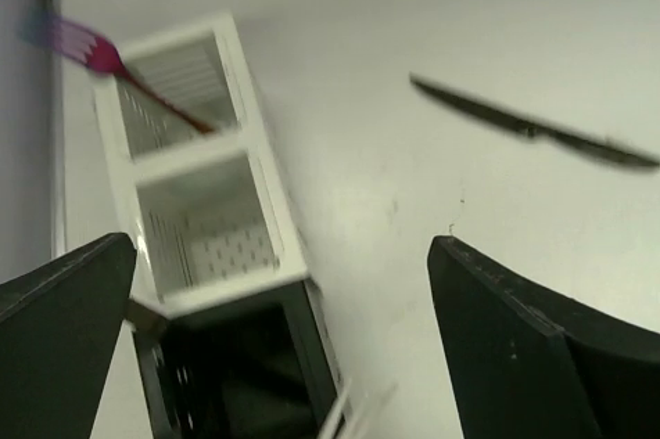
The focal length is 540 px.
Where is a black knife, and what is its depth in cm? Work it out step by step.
Position in the image: (534, 128)
Opposite edges: (415, 88), (657, 168)
Apparent span = √((657 - 415)² + (168 - 88)²) = 255 px
Real span ≈ 21.0 cm
Depth = focal length × real span / apparent span = 540 × 21.0 / 255 = 44.5 cm
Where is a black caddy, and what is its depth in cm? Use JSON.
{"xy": [319, 370], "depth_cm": 30.3}
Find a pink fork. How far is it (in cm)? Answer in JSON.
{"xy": [118, 72], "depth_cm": 36.6}
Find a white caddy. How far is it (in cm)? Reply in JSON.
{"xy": [264, 141], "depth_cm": 34.2}
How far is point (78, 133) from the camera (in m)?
0.502
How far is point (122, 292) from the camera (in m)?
0.144
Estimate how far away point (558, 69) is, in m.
0.473
